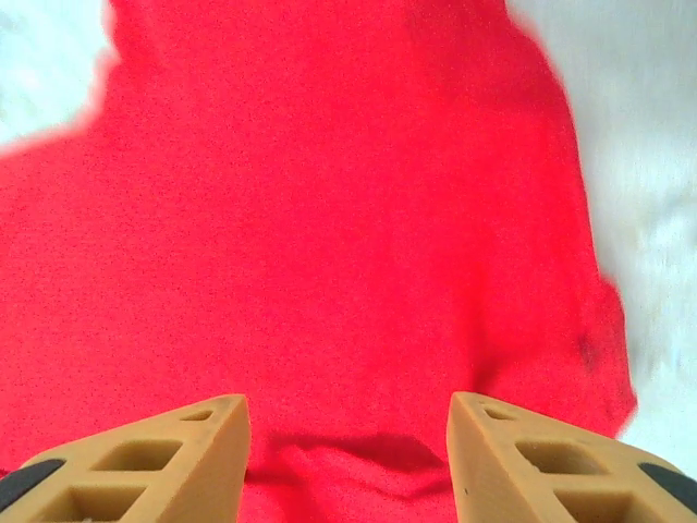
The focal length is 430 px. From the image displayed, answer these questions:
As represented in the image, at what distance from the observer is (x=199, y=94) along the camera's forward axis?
0.756 feet

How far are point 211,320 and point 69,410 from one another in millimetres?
142

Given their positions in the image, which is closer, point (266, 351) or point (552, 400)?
point (552, 400)

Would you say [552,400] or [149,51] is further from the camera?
[149,51]

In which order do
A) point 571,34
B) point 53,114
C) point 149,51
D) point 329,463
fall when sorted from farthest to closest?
1. point 53,114
2. point 149,51
3. point 329,463
4. point 571,34

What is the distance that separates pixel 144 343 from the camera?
0.26m

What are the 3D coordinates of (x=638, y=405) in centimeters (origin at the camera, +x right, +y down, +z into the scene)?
(11.6, 5.8, 16.8)

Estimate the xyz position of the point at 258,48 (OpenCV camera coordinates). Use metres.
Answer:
(-0.044, -0.106, 0.215)

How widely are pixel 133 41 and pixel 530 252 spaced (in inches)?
9.47

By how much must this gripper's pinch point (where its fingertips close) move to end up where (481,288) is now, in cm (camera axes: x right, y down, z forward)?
(5.7, -2.1, 8.8)

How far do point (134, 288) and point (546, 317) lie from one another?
224 millimetres

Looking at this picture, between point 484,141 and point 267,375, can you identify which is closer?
point 484,141

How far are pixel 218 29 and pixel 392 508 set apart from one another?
0.844ft

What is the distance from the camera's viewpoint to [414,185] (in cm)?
19.0

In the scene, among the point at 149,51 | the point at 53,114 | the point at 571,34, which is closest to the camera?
the point at 571,34

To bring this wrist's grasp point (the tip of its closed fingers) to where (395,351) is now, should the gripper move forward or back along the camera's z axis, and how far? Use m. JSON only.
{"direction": "forward", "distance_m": 0.106}

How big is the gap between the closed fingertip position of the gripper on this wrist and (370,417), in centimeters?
12.3

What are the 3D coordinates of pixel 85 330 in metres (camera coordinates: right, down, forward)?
(-0.168, 0.046, 0.274)

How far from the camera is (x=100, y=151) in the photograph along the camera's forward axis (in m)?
0.26

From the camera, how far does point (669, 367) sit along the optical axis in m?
0.16

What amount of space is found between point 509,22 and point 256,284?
165 millimetres

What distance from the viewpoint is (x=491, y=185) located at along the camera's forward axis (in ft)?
0.58

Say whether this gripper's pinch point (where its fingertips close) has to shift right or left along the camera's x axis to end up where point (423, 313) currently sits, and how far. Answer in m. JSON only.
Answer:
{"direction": "right", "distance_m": 0.034}

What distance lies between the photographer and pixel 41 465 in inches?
2.48

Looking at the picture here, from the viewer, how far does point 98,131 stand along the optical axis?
26.0 centimetres

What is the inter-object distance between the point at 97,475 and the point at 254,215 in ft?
0.56

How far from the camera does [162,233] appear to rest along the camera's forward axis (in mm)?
245
